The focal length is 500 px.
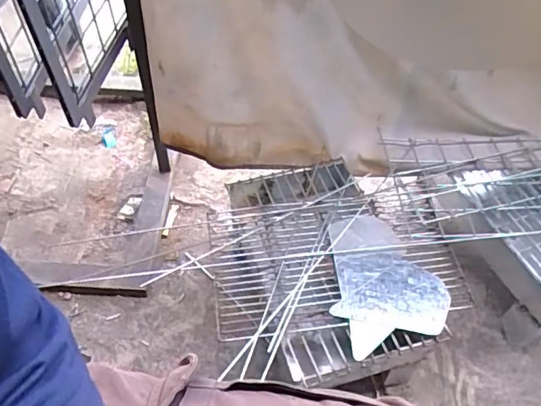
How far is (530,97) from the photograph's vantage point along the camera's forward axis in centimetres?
103.4

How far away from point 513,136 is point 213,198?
0.611m

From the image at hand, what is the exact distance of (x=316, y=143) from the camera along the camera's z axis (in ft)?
3.013

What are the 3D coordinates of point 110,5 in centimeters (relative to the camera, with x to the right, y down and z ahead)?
(-24.4, -30.1, 77.4)

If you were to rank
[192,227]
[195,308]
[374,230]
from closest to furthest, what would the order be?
1. [374,230]
2. [195,308]
3. [192,227]

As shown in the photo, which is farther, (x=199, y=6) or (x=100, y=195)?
(x=100, y=195)

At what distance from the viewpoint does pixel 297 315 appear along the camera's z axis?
2.364 feet

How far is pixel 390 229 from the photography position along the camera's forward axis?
0.821 m

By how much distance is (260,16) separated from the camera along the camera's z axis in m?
0.723

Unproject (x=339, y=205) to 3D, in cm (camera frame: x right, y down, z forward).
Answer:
(11.5, 0.4, 84.6)

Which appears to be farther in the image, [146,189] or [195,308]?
[146,189]

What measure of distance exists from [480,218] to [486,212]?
0.015 meters

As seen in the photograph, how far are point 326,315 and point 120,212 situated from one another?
527 millimetres

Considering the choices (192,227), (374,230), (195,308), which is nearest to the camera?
(374,230)

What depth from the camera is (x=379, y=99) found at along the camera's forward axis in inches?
34.81

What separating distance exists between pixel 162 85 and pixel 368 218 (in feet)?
1.335

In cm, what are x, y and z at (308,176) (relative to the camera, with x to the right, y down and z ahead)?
(6.9, -4.9, 91.3)

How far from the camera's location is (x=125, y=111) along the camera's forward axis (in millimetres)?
1224

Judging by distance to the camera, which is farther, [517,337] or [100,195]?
[100,195]

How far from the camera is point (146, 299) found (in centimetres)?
92.1

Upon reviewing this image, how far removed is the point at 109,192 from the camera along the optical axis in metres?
1.076

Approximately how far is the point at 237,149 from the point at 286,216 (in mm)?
174

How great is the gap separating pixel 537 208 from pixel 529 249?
88 mm
